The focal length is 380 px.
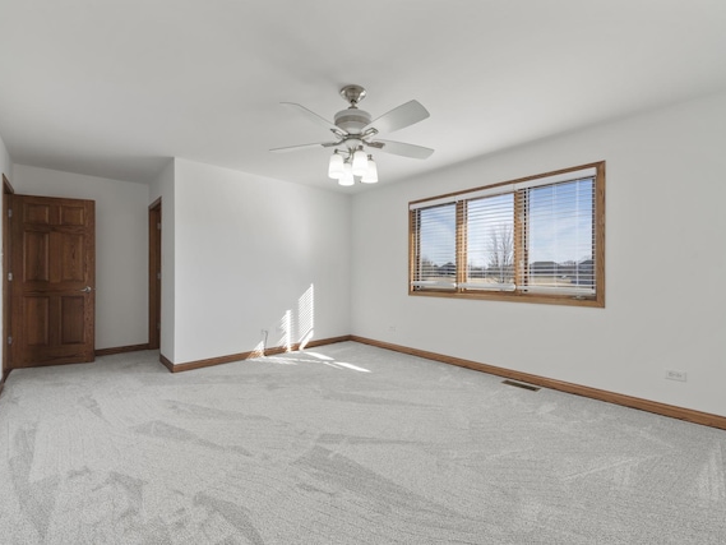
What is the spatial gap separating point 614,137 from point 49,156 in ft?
18.9

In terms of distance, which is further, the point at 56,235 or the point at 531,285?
the point at 56,235

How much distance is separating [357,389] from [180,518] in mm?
2044

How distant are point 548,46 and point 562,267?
2153mm

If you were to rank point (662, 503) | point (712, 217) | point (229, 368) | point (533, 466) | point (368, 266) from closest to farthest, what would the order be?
point (662, 503), point (533, 466), point (712, 217), point (229, 368), point (368, 266)

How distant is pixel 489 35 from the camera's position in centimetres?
208

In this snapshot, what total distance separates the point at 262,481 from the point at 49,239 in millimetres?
4418

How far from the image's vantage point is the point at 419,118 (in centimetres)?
239

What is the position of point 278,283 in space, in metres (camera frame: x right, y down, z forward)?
(-1.15, 0.16, 5.24)

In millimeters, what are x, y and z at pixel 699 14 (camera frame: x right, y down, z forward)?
(1731, -1322, 1899)

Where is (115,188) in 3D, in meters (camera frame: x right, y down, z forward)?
(-3.41, -1.16, 5.30)

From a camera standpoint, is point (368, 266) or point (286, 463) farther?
point (368, 266)

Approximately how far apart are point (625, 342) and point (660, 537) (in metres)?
1.91

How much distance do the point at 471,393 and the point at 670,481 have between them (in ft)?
5.34

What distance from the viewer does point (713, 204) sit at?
9.03 feet

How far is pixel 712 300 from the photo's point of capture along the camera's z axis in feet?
9.04

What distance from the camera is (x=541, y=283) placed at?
3.85 m

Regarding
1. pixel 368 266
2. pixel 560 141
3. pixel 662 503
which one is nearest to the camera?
pixel 662 503

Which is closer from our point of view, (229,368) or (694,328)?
(694,328)

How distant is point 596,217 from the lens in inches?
134

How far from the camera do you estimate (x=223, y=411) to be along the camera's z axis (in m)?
3.11

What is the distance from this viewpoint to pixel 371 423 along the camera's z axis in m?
2.87

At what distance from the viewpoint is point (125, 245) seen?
5.38 metres
